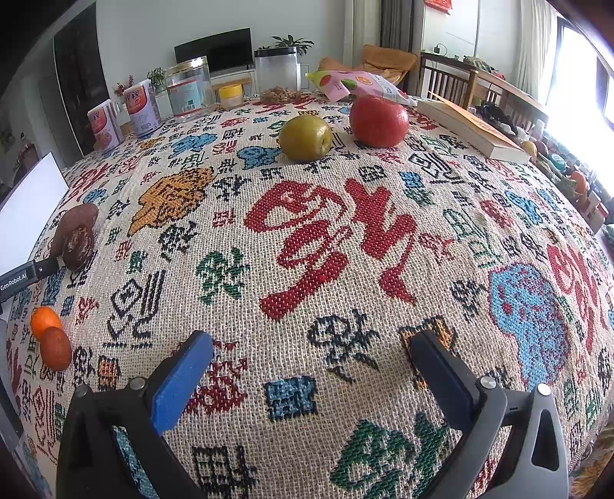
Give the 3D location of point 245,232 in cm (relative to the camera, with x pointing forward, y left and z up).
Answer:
(15.9, 4.5, 2.2)

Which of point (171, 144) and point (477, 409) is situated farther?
point (171, 144)

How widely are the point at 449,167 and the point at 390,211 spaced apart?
12.8 centimetres

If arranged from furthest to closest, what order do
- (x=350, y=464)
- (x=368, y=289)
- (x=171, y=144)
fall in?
(x=171, y=144) > (x=368, y=289) > (x=350, y=464)

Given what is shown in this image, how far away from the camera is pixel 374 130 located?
0.216m

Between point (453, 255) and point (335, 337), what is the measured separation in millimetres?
101

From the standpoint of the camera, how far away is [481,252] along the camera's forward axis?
144 mm

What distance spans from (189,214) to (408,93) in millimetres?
2512

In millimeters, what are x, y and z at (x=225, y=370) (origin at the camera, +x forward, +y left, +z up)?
(103, 42, -53)

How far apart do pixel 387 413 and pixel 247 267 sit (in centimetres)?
11.2

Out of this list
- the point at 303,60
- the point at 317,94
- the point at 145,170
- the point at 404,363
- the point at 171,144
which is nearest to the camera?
the point at 404,363

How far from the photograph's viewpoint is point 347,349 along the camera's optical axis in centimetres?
11.0

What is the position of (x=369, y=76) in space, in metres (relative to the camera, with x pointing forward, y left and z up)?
(0.353, -0.119, 0.375)

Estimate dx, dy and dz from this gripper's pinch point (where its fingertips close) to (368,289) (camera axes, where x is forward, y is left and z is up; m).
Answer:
(0.001, -0.032, 0.022)

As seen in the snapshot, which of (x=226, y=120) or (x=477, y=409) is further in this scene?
(x=226, y=120)

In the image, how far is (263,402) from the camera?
94mm

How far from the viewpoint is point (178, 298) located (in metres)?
0.127

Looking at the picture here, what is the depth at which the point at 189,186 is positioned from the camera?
20.0 centimetres

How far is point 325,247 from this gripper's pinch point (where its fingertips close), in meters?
0.052

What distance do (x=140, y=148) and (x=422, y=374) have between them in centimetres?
48.4

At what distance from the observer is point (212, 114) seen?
360mm

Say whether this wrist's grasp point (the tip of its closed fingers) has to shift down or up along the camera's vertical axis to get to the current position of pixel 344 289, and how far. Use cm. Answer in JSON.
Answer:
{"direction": "up", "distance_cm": 2.2}

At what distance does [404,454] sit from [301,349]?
7.4cm

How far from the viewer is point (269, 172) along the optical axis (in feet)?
0.670

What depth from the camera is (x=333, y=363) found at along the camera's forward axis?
10.6cm

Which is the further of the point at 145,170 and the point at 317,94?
the point at 317,94

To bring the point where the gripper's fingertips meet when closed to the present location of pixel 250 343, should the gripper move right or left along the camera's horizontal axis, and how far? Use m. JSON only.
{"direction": "left", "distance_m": 0.031}
